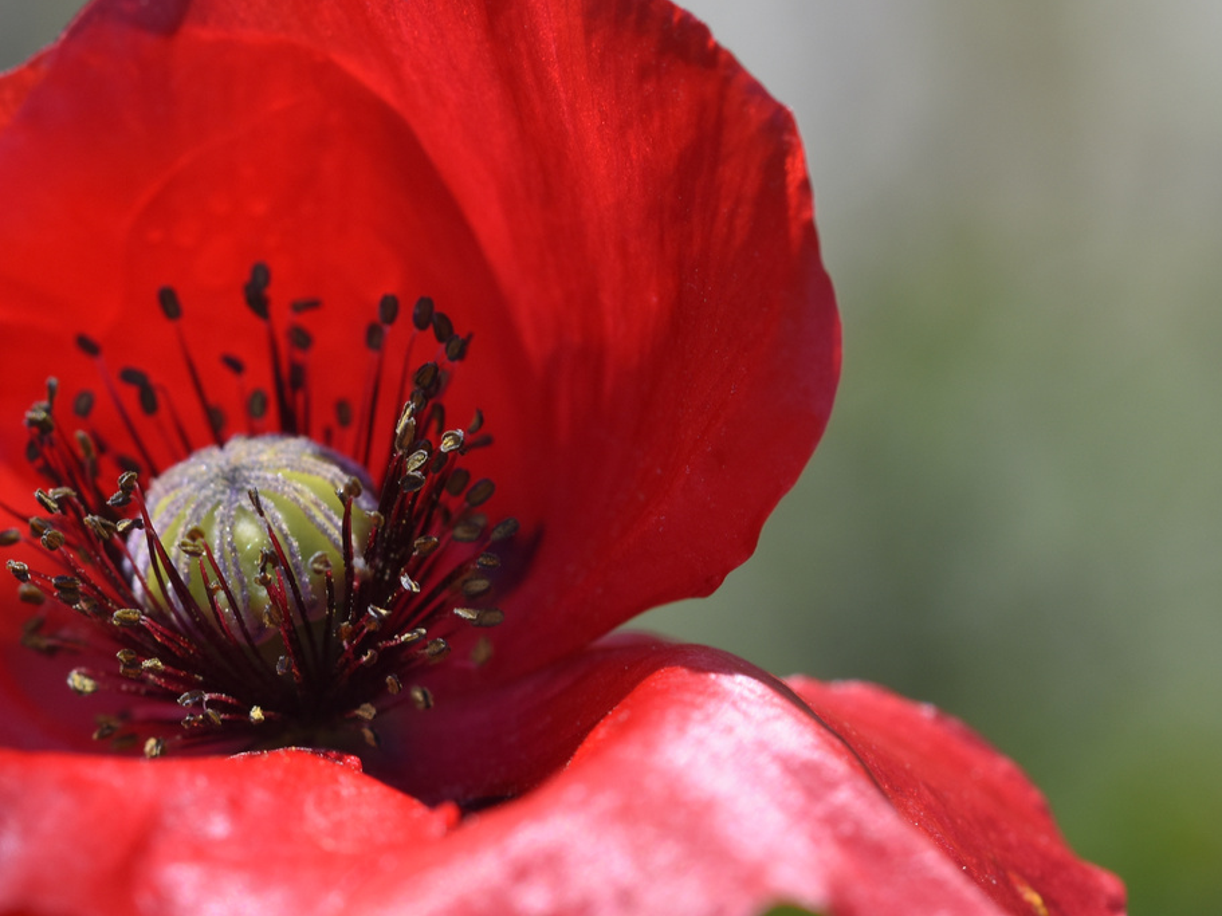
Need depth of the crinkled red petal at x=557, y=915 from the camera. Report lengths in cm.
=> 9.5
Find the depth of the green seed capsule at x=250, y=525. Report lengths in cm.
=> 12.5
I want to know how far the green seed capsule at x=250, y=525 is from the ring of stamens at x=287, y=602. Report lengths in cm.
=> 0.4
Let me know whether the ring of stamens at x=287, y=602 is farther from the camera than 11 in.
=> no
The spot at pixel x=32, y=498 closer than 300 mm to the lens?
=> yes
